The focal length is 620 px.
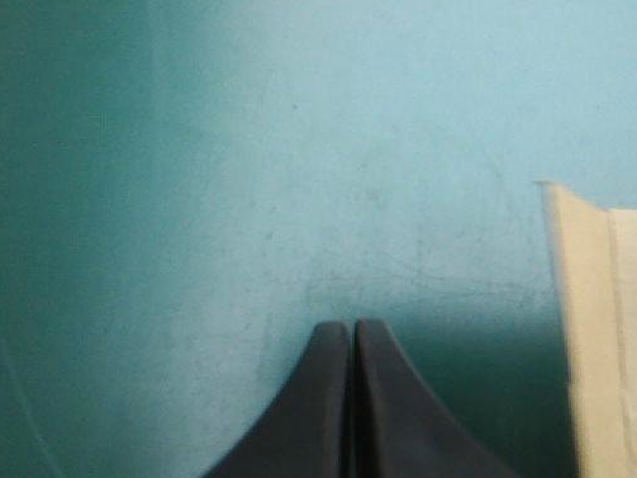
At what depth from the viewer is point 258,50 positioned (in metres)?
0.375

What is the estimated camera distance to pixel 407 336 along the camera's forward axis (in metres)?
0.355

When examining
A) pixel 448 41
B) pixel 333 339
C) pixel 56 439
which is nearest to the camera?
pixel 333 339

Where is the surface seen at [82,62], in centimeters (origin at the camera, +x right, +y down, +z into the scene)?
(-12.7, -9.5, 34.1)

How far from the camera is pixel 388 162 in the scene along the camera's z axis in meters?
0.381

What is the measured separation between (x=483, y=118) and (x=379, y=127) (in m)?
0.077

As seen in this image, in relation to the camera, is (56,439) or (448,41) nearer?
(56,439)

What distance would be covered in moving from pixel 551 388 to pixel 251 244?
19.7cm

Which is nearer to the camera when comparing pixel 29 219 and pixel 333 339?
pixel 333 339

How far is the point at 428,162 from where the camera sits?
0.389 m

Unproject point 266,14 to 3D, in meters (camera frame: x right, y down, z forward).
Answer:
(-0.032, -0.139, 0.383)

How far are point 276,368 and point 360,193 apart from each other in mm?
112

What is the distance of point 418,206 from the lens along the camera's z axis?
0.379 m

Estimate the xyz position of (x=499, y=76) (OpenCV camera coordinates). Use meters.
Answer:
(0.125, -0.112, 0.424)

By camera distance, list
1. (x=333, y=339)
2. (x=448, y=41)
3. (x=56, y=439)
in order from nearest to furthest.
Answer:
(x=333, y=339), (x=56, y=439), (x=448, y=41)

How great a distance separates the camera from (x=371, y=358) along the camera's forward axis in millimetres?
100

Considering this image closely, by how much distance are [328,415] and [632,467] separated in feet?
1.150

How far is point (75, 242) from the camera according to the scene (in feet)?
1.039

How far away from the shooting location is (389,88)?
1.296 ft

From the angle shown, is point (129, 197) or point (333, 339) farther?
point (129, 197)

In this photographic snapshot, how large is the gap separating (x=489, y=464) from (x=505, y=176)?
0.353m

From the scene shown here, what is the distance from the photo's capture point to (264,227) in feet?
1.137

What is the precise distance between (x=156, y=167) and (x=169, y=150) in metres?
0.012
